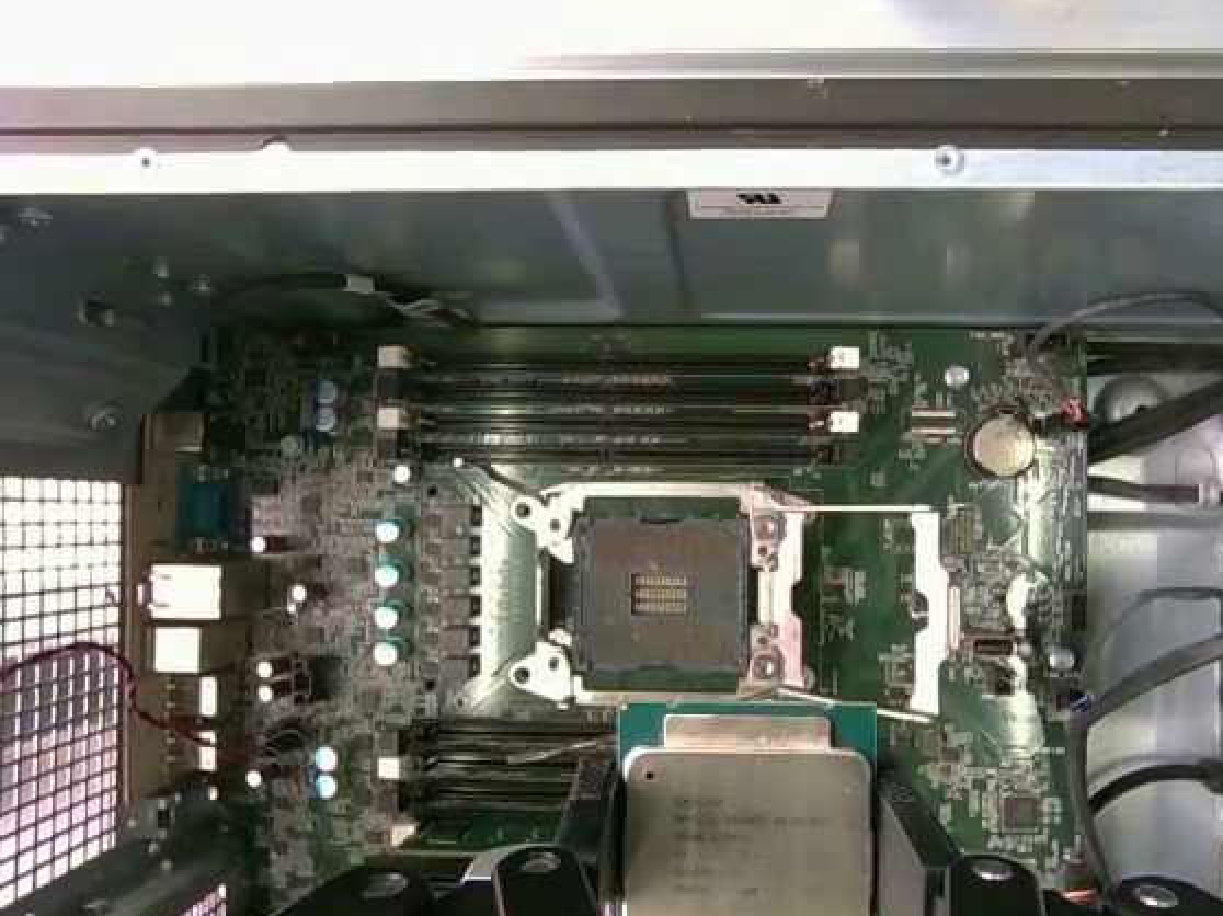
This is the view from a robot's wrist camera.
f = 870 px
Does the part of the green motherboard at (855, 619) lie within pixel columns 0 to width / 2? no
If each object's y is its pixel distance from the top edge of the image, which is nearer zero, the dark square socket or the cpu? the dark square socket
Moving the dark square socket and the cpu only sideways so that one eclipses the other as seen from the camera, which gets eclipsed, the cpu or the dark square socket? the dark square socket
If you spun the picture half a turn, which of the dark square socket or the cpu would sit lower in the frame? the dark square socket
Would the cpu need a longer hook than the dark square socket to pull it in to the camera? no
